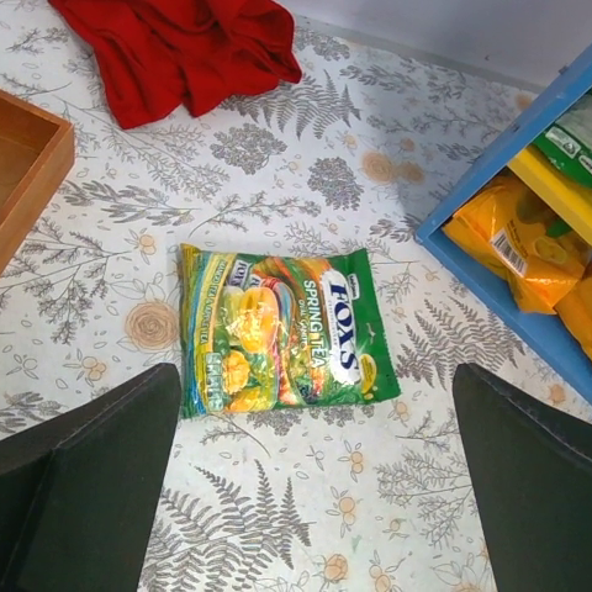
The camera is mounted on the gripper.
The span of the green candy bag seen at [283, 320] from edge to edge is 6.5 inches.
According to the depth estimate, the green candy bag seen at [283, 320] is 16.1 inches from the camera.
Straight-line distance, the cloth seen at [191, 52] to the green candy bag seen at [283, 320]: 10.2 inches.
